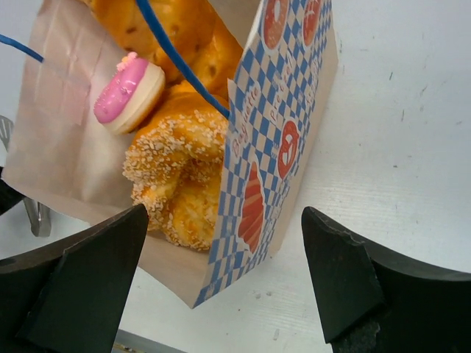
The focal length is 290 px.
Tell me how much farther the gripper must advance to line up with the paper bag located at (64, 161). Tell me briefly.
7.7 centimetres along the approach axis.

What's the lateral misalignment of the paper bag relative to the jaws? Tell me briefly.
My estimate is 13.3 centimetres left.

